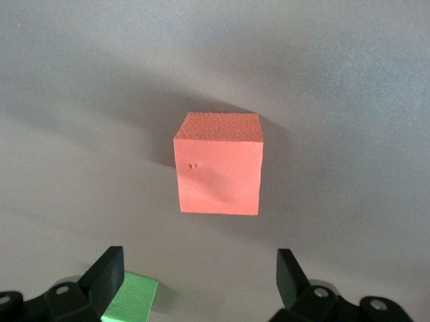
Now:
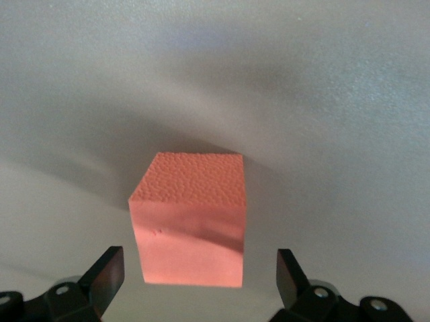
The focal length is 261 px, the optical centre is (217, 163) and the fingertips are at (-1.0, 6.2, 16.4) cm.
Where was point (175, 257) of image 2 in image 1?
[206, 187]
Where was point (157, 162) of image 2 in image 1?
[190, 118]
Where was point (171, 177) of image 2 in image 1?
[203, 126]
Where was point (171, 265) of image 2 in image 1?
[203, 194]
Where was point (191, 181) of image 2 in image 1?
[219, 129]
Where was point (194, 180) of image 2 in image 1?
[221, 128]
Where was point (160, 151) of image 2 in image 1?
[191, 112]
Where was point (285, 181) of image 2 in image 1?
[293, 137]
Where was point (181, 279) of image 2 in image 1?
[210, 208]
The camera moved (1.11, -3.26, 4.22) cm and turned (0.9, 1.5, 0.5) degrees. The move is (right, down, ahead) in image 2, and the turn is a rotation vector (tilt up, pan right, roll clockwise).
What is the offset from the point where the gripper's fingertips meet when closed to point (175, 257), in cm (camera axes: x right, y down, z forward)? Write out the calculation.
Match in image 1: (206, 187)
Lens distortion: small
Corrected for the turn = (206, 187) rotated by (-0.9, -1.5, -0.5) degrees = (199, 191)
Shift in y = 191 − 257 = -66 px
Pixels from centre = 191 − 163 = 28 px
Depth = (focal length × move down − pixels from centre × move ahead) / shift = (261 × (-3.26) − 28 × 4.22) / (-66) = (-850.86 − 118.16) / (-66) = -969.02 / (-66) = 14.7 cm
Right of the camera = (x − centre x) × depth / focal length = (175 − 217) × 14.7 / 261 = -2.4 cm
Down from the camera = (y − centre y) × depth / focal length = (257 − 163) × 14.7 / 261 = 5.3 cm
Offset = (right, down, depth) − fingertips = (-2.4, 5.3, 14.7) − (-1.0, 6.2, 16.4) = (-1.4, -0.9, -1.7) cm
Between the fingers? maybe
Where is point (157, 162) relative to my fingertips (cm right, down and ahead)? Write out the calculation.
Match in image 1: (190, 118)
Lens distortion: small
Corrected for the turn = (190, 118) rotated by (-0.9, -1.5, -0.5) degrees = (183, 122)
Shift in y = 122 − 162 = -40 px
Pixels from centre = 122 − 163 = -41 px
Depth = (focal length × move down − pixels from centre × move ahead) / shift = (261 × (-3.26) − (-41) × 4.22) / (-40) = (-850.86 − (-173.02)) / (-40) = -677.84 / (-40) = 16.9 cm
Right of the camera = (x − centre x) × depth / focal length = (157 − 217) × 16.9 / 261 = -3.9 cm
Down from the camera = (y − centre y) × depth / focal length = (162 − 163) × 16.9 / 261 = -0.1 cm
Offset = (right, down, depth) − fingertips = (-3.9, -0.1, 16.9) − (-1.0, 6.2, 16.4) = (-2.9, -6.3, 0.5) cm
Between the fingers? no
